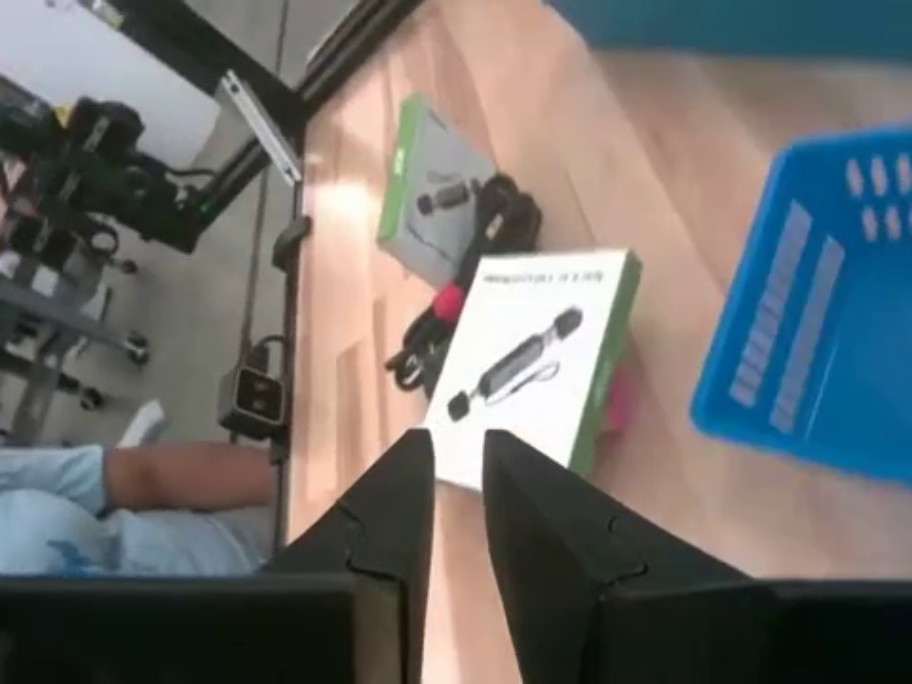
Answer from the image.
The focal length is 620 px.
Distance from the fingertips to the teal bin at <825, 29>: 11.2 inches.
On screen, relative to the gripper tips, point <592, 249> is higher.
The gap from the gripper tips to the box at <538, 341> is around 7.0 inches.
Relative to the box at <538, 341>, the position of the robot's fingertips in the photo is lower.
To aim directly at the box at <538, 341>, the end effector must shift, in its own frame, down.
